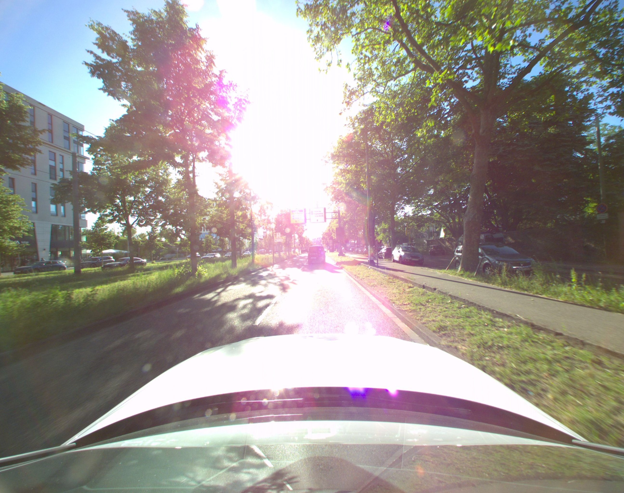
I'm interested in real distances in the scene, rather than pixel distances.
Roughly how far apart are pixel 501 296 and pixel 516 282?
1790mm

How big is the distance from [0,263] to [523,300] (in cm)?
3689

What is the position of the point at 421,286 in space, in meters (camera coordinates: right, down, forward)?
(3.18, 1.24, 7.08)

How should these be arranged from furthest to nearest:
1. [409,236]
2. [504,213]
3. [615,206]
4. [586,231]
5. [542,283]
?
[409,236]
[504,213]
[615,206]
[586,231]
[542,283]

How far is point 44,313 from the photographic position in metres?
4.74

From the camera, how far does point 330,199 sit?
1814 inches

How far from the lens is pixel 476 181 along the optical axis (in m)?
9.59

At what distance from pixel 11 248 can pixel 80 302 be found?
27.1m

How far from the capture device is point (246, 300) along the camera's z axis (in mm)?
6939

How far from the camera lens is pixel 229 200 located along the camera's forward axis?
19416mm

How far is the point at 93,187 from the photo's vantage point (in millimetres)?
19888

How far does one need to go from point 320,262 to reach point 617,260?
2094cm

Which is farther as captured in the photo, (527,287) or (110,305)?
(527,287)

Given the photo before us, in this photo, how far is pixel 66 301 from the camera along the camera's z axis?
17.5ft

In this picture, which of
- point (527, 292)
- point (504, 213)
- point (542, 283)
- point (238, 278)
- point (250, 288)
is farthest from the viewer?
point (504, 213)

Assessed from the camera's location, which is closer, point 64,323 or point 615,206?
point 64,323

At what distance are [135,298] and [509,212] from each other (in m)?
31.6

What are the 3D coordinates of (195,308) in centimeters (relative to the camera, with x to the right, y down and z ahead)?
(-324, 168, 628)

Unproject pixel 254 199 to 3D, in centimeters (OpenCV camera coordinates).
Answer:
(-540, -398, 2045)

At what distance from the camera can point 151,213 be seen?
73.6ft

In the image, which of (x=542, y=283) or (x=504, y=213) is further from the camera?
(x=504, y=213)

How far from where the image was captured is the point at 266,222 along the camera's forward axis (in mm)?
32237

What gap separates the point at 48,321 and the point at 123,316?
1.13 metres
